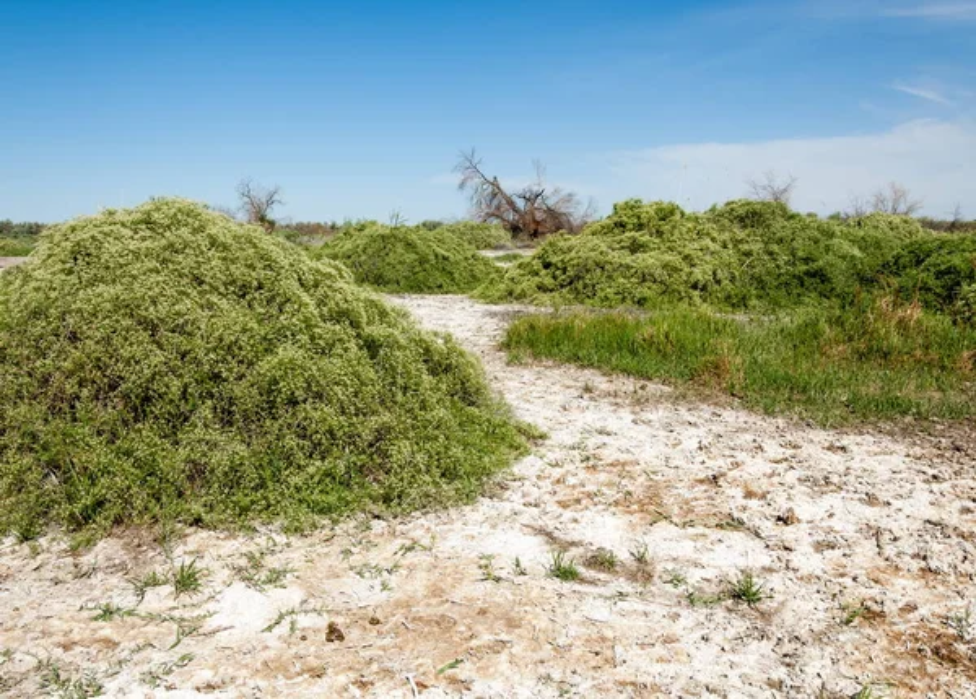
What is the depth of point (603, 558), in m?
3.316
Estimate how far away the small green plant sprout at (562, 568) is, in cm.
318.7
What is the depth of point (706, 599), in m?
3.006
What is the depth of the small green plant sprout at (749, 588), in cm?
303.5
